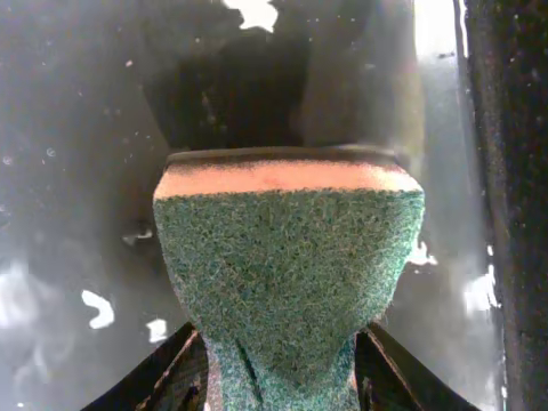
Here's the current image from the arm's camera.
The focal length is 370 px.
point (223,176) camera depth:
8 centimetres.
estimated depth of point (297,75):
9 centimetres.
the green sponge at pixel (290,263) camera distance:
8 centimetres.
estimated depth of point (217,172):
8 centimetres.
